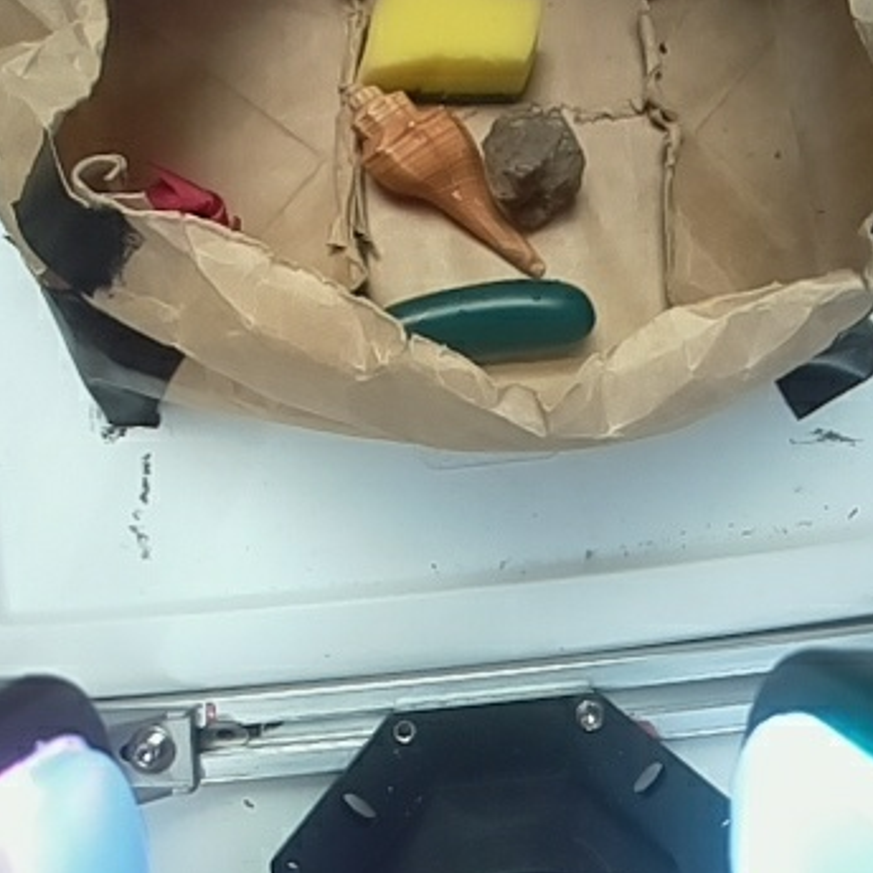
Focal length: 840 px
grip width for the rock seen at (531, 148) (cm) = 3.2
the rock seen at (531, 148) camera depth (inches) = 10.4
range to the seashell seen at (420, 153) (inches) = 10.5
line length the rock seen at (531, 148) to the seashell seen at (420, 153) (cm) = 3.5
